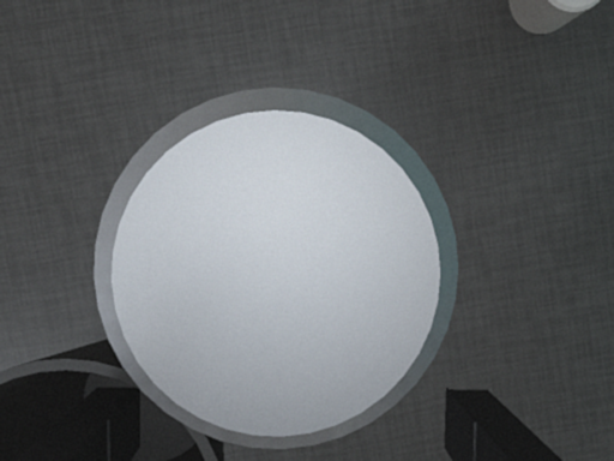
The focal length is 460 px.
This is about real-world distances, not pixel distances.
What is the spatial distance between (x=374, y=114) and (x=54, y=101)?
5.25 inches

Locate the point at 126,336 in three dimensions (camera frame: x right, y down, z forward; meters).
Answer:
(-0.025, 0.014, 0.063)

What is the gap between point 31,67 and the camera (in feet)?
0.62

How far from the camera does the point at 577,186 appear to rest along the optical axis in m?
0.20

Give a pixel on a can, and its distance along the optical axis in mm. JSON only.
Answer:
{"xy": [276, 268], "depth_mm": 63}

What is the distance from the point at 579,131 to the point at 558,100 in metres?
0.02

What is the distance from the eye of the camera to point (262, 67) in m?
0.19

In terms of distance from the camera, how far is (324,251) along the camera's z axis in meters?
0.06

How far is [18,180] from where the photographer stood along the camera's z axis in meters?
0.19

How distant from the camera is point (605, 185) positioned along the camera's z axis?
20.1 centimetres

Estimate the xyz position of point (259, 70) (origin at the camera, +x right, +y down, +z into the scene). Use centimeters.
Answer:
(-2.0, -6.7, 19.2)

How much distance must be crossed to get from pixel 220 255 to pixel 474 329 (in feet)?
0.55

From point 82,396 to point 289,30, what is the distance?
0.578ft

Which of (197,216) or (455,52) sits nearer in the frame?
(197,216)

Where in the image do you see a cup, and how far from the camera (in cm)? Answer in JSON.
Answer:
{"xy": [66, 388], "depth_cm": 17.9}

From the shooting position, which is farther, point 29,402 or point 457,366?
point 457,366

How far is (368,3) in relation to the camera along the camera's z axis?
0.19 metres

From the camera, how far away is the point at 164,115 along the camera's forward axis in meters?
0.19
